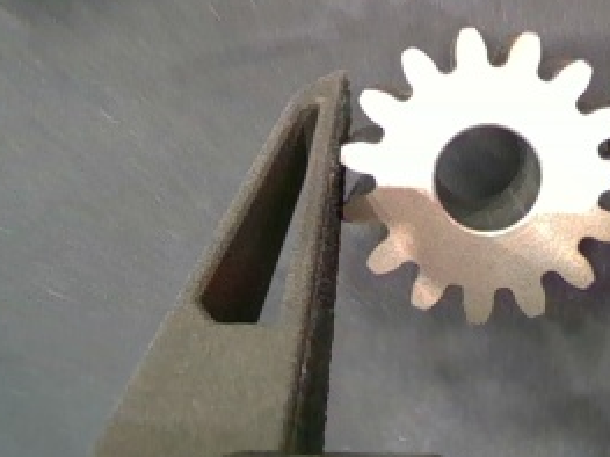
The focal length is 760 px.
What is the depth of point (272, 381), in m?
0.070
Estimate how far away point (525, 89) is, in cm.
10.8
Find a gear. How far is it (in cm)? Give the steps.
Location: (485, 249)
Endpoints: (471, 28), (503, 288)
Size in pixels = sqrt((503 - 471)**2 + (288 - 28)**2) = 262 px
Actual size ~ 3.8 cm
Depth = focal length * actual size / size in pixels = 760 * 3.8 / 262 = 11.0 cm
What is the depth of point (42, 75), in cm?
15.6
